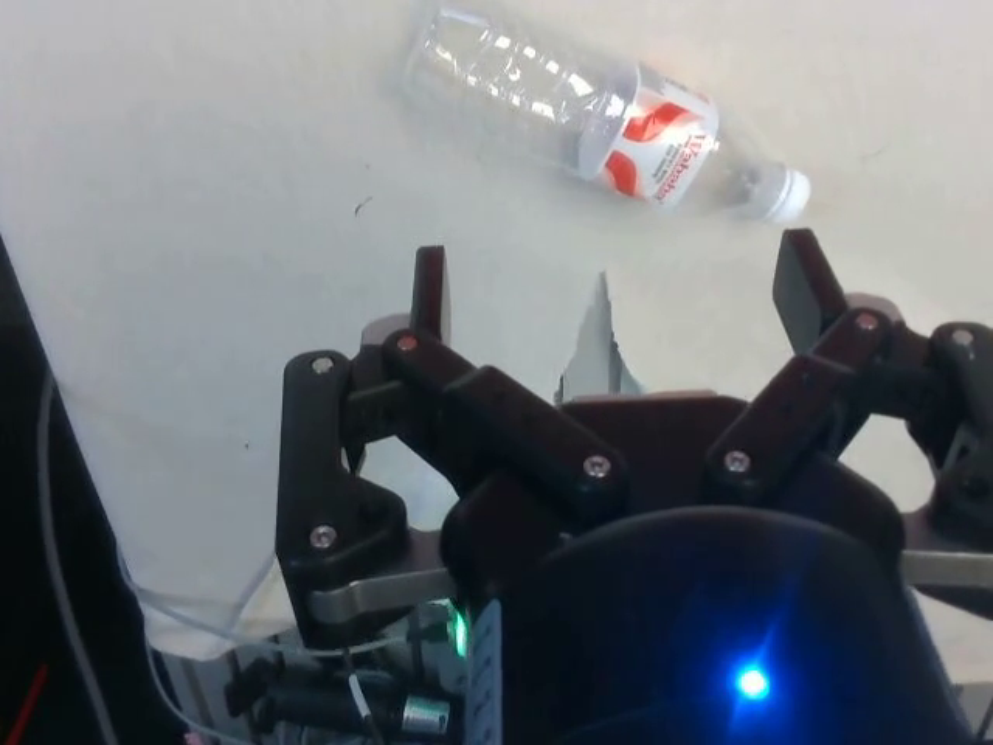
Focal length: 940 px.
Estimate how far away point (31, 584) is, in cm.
102.7
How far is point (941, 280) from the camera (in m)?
0.599
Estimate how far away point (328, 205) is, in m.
0.569
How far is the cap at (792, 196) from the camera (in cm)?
50.6
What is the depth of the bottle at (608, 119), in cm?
50.9
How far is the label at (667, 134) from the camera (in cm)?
47.4
